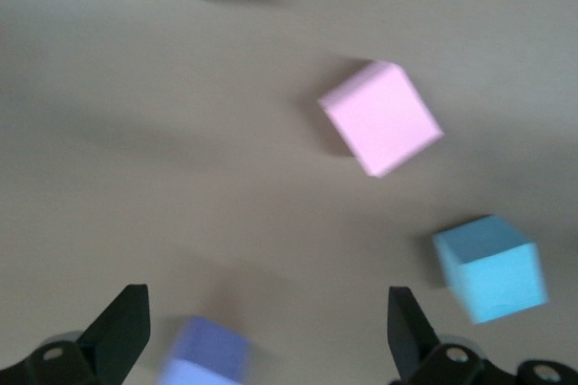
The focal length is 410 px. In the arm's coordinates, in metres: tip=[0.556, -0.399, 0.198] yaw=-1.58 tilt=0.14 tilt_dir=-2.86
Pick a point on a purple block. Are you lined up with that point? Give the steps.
Purple block: pixel (201, 371)
Where the gripper would land: (272, 173)
Error right in the picture ≈ -0.065 m
Error up in the picture ≈ -0.161 m
Picture right, in the arm's axes = (cos(yaw), sin(yaw)) = (cos(-1.58), sin(-1.58)) = (-0.009, -1.000)
Picture up, in the arm's axes = (-sin(yaw), cos(yaw)) = (1.000, -0.009)
Move = error right × picture right + error up × picture up = -0.065 × (-0.009, -1.000) + (-0.161) × (1.000, -0.009) = (-0.160, 0.066) m
New position = tip + move = (0.556, -0.399) + (-0.160, 0.066) = (0.396, -0.333) m
Distance to move = √((-0.160)² + 0.066²) = 0.173 m
Lined up (within 0.02 m)? 0.173 ≥ 0.02, so no
